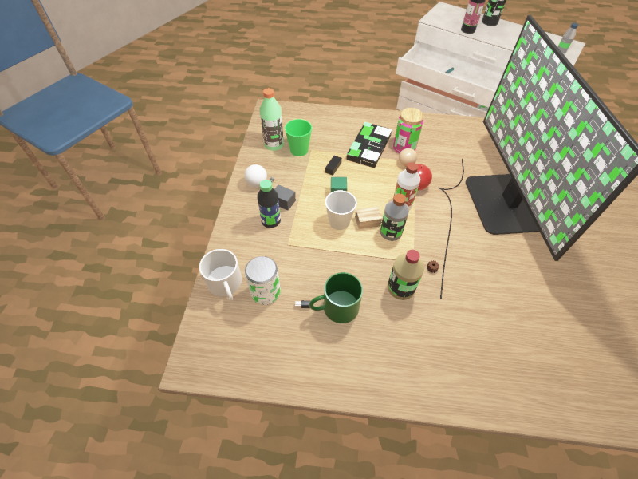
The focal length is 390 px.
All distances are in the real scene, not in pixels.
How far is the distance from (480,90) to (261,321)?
68.06 inches

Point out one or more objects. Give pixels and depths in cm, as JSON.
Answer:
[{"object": "block", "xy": [333, 165], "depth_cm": 121.5}, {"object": "cup", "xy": [298, 142], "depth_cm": 121.3}, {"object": "box", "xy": [369, 144], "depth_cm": 126.4}, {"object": "bottle", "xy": [405, 275], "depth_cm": 89.2}]

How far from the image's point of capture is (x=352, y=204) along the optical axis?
107.5cm

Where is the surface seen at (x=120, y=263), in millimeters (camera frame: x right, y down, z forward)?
(-921, 113, 1836)

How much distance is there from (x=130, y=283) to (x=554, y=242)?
1.649 m

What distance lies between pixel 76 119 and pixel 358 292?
1543 millimetres

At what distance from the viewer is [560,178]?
0.899 m

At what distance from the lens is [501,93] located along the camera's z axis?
44.14 inches

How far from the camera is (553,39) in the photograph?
206.8 centimetres

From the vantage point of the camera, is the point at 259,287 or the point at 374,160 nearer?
the point at 259,287

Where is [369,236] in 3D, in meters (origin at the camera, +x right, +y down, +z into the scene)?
(0.139, -0.008, 1.085)

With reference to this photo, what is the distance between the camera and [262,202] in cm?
101.8

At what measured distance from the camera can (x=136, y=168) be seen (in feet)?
7.211

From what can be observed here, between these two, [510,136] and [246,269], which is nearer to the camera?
[246,269]

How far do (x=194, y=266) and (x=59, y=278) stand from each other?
60.3 cm

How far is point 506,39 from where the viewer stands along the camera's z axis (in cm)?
206.3

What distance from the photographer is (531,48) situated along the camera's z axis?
97.1 cm

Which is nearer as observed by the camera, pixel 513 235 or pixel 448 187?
pixel 513 235
